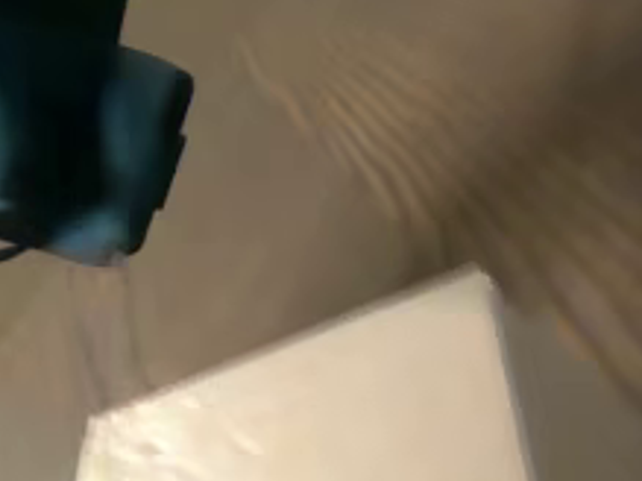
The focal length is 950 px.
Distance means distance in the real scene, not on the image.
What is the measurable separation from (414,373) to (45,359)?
24.84 inches

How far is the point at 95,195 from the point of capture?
0.864 ft

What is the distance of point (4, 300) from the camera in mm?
957

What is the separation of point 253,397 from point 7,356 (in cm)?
71.8

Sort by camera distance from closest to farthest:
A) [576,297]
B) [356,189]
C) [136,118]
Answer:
[136,118], [576,297], [356,189]

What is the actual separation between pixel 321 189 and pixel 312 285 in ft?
0.280

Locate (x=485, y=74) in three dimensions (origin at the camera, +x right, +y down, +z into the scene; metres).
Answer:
(0.082, -0.087, 0.532)

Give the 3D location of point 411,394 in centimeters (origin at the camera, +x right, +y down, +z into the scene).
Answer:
(2.1, 3.9, 24.7)

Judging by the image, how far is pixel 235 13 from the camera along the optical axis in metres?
0.901

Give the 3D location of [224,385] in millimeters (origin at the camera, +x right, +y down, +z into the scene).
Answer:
(-29, 43, 283)

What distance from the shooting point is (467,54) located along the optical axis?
55.8 cm

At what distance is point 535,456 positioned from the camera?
0.714 feet

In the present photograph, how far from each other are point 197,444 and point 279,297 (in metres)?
0.290

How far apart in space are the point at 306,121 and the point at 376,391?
439 mm

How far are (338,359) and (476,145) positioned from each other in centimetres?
25.6

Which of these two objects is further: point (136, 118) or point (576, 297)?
point (576, 297)

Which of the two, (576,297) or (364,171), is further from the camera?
(364,171)

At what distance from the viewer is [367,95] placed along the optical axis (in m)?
0.626

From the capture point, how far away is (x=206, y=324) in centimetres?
61.3

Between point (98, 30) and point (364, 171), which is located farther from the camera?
point (364, 171)

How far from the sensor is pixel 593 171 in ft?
1.389

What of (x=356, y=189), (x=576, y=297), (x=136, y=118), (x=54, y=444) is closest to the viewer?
(x=136, y=118)

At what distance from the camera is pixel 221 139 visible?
30.98 inches
